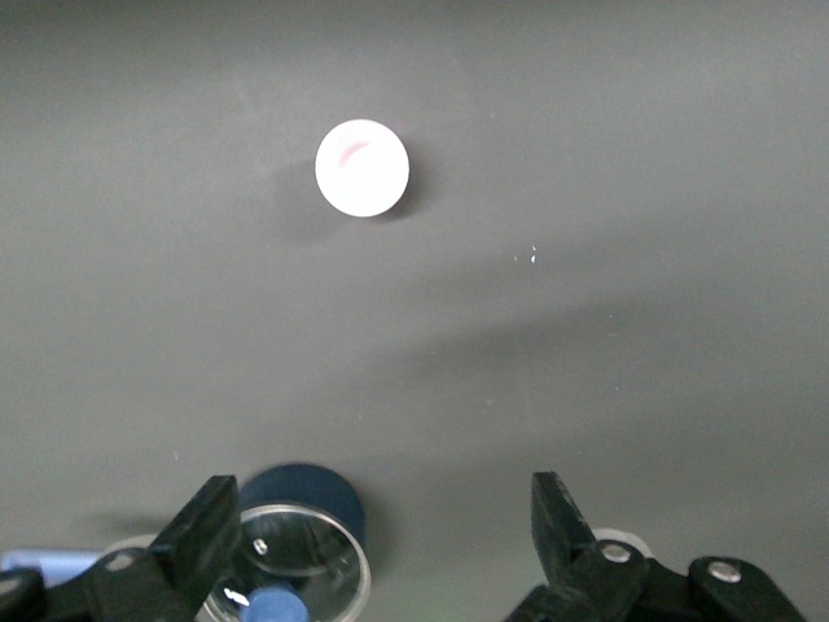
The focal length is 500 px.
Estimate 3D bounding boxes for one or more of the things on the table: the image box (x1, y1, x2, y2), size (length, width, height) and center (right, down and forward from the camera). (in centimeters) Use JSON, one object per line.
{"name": "white round cap", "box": [315, 119, 409, 218], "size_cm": [7.7, 7.3, 7.8], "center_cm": [-4.5, -12.8, 45.7]}

